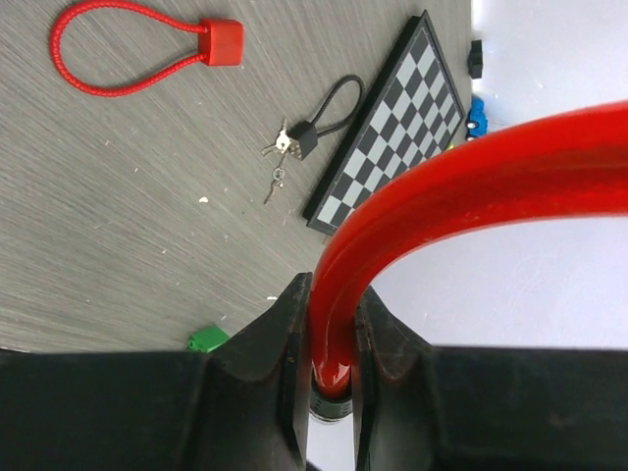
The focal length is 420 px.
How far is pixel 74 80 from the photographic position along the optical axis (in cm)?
28.8

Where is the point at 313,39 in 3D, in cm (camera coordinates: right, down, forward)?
(0.0, -20.1, 43.6)

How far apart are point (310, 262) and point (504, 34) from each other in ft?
1.67

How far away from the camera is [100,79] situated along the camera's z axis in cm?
30.1

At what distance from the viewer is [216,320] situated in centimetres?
53.7

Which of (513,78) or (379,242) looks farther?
(513,78)

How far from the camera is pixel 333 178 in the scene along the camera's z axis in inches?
21.76

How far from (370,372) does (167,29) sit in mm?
327

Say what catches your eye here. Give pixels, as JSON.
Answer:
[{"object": "cable", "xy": [342, 294]}]

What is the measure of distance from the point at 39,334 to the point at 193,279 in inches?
5.91

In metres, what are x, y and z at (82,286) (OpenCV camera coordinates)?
(-0.196, 0.043, 0.369)

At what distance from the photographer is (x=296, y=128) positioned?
475 millimetres

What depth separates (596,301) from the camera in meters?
0.76

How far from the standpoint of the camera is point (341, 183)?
0.57 m

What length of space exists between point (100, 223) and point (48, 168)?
0.06m

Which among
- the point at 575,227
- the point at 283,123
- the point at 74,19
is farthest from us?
the point at 575,227

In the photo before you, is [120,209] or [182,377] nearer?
[182,377]

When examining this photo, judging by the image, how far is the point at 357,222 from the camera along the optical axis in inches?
3.39
